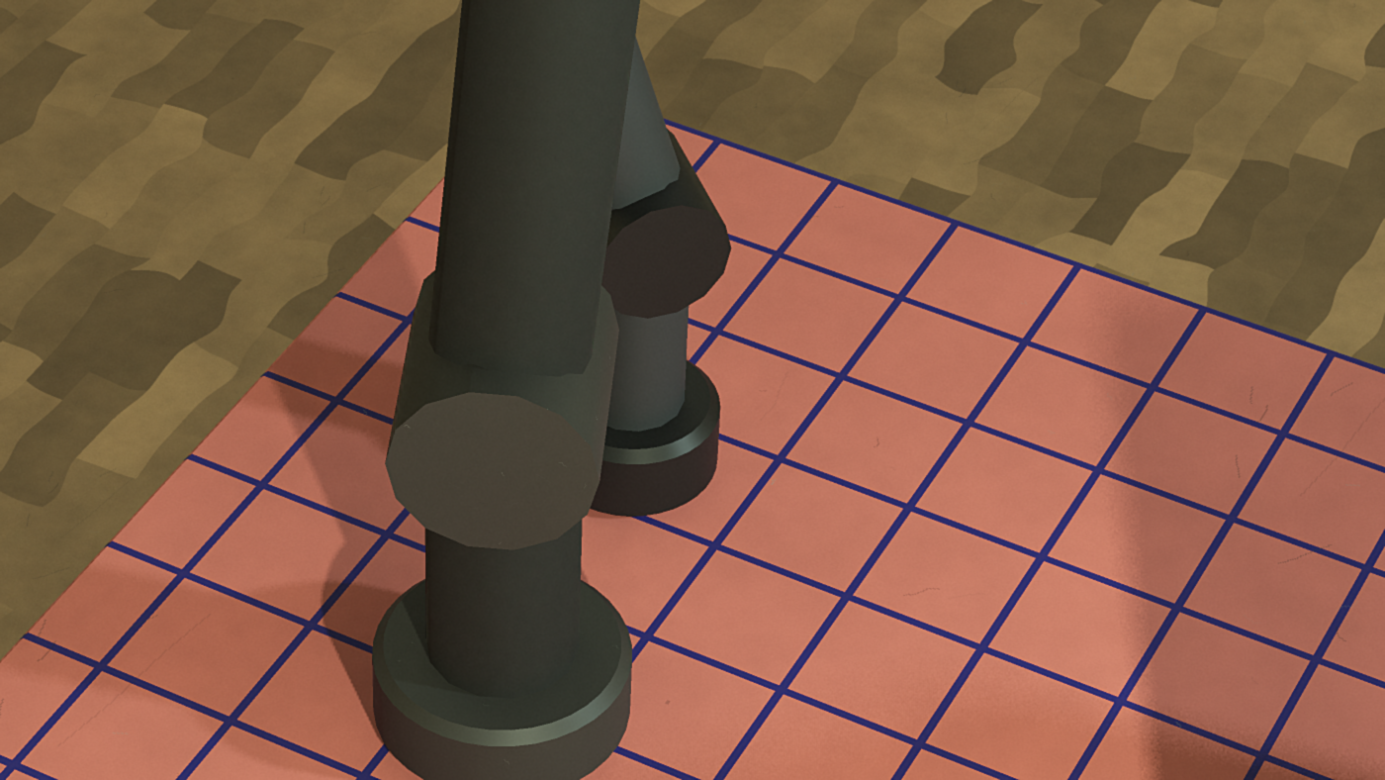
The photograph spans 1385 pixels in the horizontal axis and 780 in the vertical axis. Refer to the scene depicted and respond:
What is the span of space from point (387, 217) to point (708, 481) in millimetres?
1258

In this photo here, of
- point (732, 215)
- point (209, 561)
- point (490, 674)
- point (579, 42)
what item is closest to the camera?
point (579, 42)

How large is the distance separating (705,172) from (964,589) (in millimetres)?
265

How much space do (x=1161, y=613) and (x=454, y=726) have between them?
282mm

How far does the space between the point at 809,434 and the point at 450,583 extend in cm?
23.5

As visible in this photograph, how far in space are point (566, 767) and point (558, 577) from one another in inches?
2.99

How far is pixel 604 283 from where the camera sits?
1446 millimetres

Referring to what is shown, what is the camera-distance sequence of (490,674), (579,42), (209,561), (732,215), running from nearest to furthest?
(579,42)
(490,674)
(209,561)
(732,215)

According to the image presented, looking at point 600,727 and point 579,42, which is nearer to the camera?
point 579,42

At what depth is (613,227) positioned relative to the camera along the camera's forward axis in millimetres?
1436

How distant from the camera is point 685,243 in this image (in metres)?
1.448

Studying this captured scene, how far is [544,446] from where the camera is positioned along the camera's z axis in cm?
131.0

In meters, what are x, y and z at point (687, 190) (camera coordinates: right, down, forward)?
(-0.002, -0.072, 1.446)

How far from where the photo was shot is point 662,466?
1510mm

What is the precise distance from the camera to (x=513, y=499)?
4.354ft

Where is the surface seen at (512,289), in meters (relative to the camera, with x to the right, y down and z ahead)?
(-0.058, -0.032, 1.282)

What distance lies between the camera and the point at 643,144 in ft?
4.669

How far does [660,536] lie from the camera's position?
1.522 meters

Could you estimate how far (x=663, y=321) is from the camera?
1481mm

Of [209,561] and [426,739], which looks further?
[209,561]

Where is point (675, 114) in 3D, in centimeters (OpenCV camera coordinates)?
(-1.2, -19.8, 286.6)

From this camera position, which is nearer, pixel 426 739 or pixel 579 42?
pixel 579 42

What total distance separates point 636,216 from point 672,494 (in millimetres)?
136
